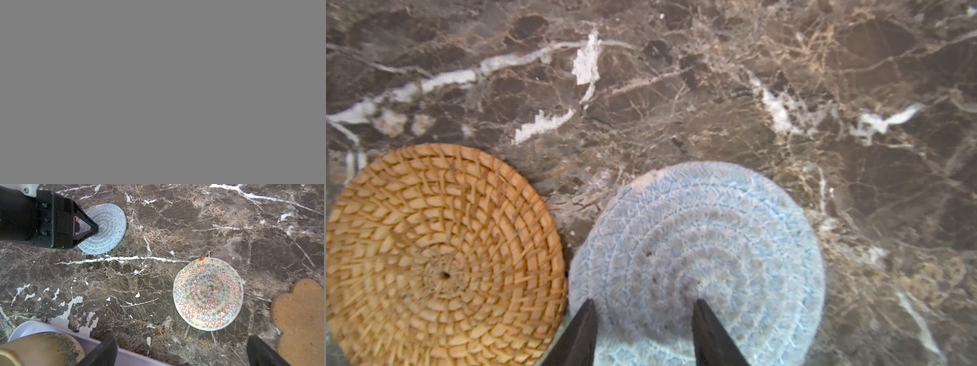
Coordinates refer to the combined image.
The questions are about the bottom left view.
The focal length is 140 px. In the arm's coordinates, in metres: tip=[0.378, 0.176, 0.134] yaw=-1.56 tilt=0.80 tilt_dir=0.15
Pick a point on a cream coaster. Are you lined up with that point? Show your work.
Cream coaster: pixel (208, 293)
Spot straight below the gripper: (191, 327)
Gap right in the image ≈ 0.028 m
Gap up in the image ≈ 0.045 m
Image right, in the arm's axes = (cos(yaw), sin(yaw)) = (cos(-1.56), sin(-1.56)) = (0.011, -1.000)
Image up, in the arm's axes = (-sin(yaw), cos(yaw)) = (1.000, 0.011)
Move = gap right · image right + gap up · image up = 0.028 · (0.011, -1.000) + 0.045 · (1.000, 0.011) = (0.045, -0.028) m
Goal = tip + move = (0.378, 0.176) + (0.045, -0.028) = (0.423, 0.148) m
Distance to move = √(0.045² + (-0.028)²) = 0.053 m
Lined up (within 0.02 m)? 0.053 ≥ 0.02, so no
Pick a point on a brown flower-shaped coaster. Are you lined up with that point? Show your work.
Brown flower-shaped coaster: pixel (321, 328)
Spot straight below the gripper: (191, 327)
Gap right in the image ≈ 0.174 m
Gap up in the image ≈ -0.002 m
Image right, in the arm's axes = (cos(yaw), sin(yaw)) = (cos(-1.56), sin(-1.56)) = (0.011, -1.000)
Image up, in the arm's axes = (-sin(yaw), cos(yaw)) = (1.000, 0.011)
Move = gap right · image right + gap up · image up = 0.174 · (0.011, -1.000) + (-0.002) · (1.000, 0.011) = (0.000, -0.174) m
Goal = tip + move = (0.378, 0.176) + (0.000, -0.174) = (0.378, 0.002) m
Distance to move = √(0.000² + (-0.174)²) = 0.174 m
Lined up (within 0.02 m)? 0.174 ≥ 0.02, so no
